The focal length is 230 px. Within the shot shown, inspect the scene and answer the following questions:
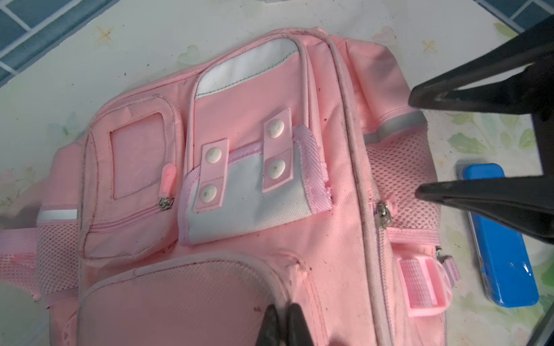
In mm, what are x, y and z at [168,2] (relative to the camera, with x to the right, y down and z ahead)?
(-173, -253, 378)

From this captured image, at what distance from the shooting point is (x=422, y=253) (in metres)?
0.14

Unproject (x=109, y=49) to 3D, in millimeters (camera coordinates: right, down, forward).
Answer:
(-253, -174, 357)

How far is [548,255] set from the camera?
0.27 metres

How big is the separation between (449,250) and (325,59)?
0.26m

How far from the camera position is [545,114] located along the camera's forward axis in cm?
13.2

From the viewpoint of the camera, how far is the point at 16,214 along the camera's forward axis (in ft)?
0.96

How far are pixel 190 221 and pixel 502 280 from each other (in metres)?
0.34

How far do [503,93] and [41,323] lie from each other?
1.581 feet

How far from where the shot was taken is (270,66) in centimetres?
21.0

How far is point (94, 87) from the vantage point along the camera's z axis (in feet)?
1.12

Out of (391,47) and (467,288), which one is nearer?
(467,288)

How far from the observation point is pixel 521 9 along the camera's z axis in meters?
0.39

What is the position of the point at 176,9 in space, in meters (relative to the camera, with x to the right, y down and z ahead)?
(-0.158, -0.240, 0.374)

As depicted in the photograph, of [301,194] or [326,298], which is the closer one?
[326,298]

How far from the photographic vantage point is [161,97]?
0.26 metres

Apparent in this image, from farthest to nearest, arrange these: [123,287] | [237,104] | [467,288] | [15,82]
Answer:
[15,82], [467,288], [237,104], [123,287]

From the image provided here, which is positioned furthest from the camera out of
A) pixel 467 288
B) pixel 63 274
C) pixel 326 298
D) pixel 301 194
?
pixel 467 288

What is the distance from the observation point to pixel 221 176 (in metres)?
0.18

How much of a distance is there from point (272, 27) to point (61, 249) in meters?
0.38

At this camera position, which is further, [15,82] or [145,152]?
[15,82]

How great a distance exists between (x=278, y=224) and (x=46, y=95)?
1.346ft

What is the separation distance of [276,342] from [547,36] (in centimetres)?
16.3
